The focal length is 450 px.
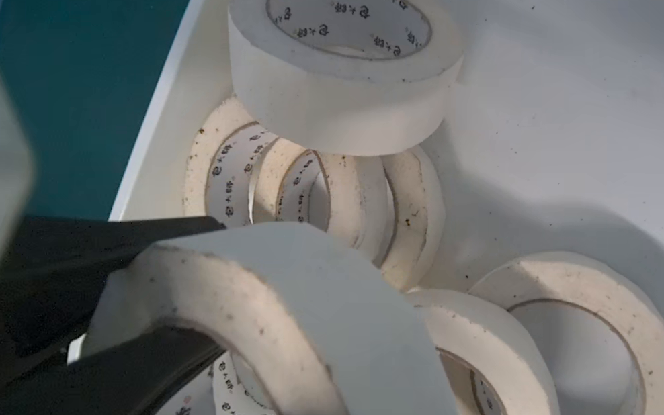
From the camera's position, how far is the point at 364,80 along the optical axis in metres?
0.193

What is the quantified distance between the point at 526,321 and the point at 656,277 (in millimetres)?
68

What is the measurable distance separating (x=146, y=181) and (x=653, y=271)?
0.275 metres

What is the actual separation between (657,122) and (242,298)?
23.1 cm

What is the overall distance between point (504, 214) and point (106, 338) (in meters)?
0.208

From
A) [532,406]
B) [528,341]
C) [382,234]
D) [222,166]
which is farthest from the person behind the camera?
[222,166]

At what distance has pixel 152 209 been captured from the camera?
0.888 feet

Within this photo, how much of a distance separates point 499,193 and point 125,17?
12.69 inches

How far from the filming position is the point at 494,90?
0.840 ft

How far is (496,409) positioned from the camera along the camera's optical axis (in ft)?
0.687

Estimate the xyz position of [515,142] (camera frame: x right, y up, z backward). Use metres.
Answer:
(0.104, 0.034, -0.251)

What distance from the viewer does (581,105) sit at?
0.773 feet

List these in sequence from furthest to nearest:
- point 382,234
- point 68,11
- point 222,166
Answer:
point 68,11, point 222,166, point 382,234

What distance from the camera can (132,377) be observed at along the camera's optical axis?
10.2 cm

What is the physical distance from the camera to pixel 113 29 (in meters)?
0.395

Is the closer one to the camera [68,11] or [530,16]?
[530,16]

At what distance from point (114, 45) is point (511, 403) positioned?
0.386 metres

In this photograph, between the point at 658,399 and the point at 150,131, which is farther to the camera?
the point at 150,131

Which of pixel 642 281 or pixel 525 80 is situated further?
pixel 525 80

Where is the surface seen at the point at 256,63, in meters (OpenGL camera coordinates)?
(-0.032, 0.058, -0.207)

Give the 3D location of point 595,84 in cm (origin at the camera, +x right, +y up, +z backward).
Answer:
(13.9, 6.0, -23.3)

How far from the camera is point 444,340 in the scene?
0.660ft

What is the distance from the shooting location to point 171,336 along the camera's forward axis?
10.5cm
